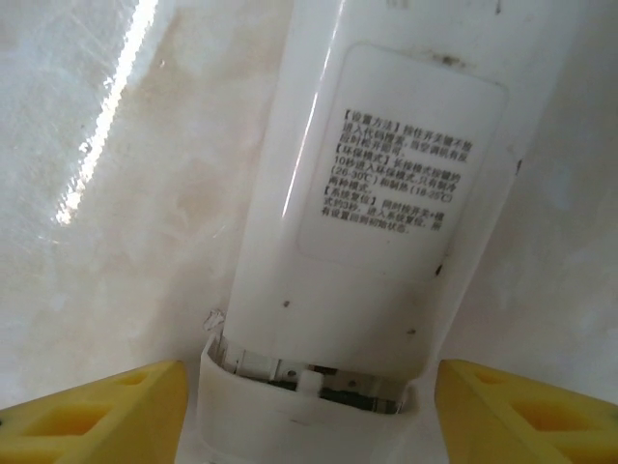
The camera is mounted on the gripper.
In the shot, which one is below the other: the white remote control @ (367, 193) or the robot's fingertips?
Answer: The robot's fingertips
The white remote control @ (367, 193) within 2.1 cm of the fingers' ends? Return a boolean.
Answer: False
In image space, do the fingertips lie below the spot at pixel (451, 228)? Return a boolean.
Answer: True
